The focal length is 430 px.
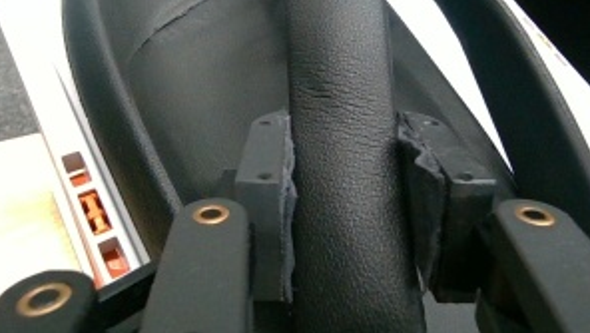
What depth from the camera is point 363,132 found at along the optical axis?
0.094 metres

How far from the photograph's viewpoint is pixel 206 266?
6.2 centimetres

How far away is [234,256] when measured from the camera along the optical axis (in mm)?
63

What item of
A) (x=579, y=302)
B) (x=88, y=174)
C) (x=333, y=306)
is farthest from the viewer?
(x=88, y=174)

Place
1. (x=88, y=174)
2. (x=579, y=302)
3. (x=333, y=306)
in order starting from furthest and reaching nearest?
1. (x=88, y=174)
2. (x=333, y=306)
3. (x=579, y=302)

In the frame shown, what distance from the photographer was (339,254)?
8.5 centimetres

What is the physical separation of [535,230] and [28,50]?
13.5 cm

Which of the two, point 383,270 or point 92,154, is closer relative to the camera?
point 383,270

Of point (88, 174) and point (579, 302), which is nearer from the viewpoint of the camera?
point (579, 302)

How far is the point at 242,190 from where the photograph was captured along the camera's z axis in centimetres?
7.7

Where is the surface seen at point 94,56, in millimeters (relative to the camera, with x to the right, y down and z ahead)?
(-49, -27, 105)

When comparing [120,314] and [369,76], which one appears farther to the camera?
[369,76]

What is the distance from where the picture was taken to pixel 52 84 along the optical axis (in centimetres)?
11.6

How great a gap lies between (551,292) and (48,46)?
13.4 cm

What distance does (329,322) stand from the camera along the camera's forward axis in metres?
0.082

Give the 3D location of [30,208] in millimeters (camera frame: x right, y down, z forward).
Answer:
(-163, 25, 269)

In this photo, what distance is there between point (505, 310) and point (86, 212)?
8.9 cm

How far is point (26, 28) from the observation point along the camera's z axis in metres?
0.128

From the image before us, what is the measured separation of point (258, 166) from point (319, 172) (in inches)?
0.65

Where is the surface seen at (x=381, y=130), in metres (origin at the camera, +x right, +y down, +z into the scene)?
(0.019, -0.008, 0.095)

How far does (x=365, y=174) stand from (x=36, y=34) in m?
0.106

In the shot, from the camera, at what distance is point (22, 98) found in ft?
3.107

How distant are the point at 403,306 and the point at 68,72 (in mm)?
104
